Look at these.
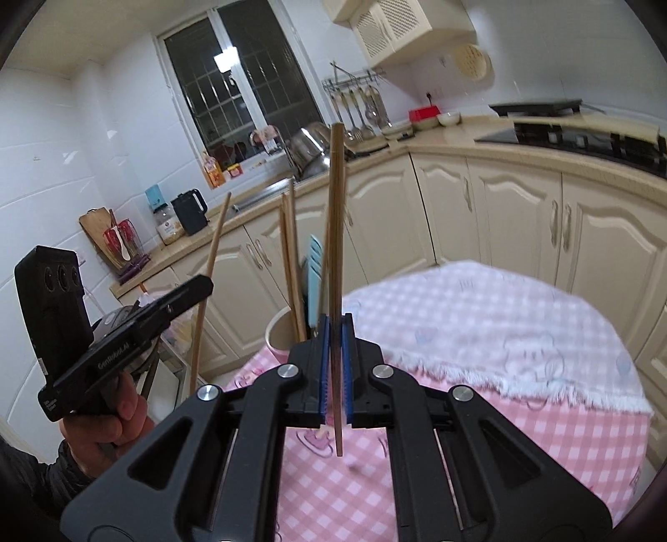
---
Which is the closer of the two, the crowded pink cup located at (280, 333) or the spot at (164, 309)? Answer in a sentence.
The spot at (164, 309) sits closer.
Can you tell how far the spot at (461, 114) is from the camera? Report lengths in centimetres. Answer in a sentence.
The camera is 130.7 centimetres from the spot at (461, 114).
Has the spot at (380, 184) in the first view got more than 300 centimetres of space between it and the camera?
no
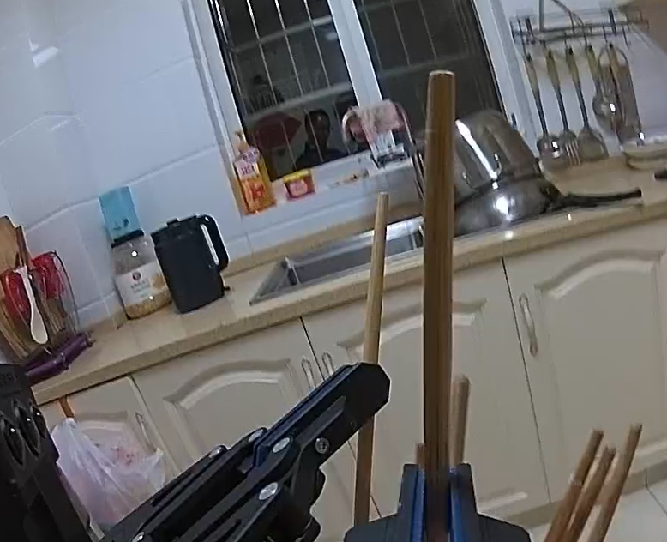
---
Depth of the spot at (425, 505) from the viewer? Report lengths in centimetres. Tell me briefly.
About 10.1 centimetres.
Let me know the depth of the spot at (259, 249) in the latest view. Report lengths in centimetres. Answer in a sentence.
Its depth is about 164.7 centimetres.
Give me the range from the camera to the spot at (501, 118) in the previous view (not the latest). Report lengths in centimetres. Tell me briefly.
101.0 centimetres, roughly.
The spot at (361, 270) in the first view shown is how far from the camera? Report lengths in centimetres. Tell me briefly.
Roughly 133.3 centimetres from the viewpoint.
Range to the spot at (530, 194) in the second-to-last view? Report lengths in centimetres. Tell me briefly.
58.5 centimetres, roughly.
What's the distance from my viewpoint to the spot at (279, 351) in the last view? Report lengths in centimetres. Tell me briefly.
110.3 centimetres or so.
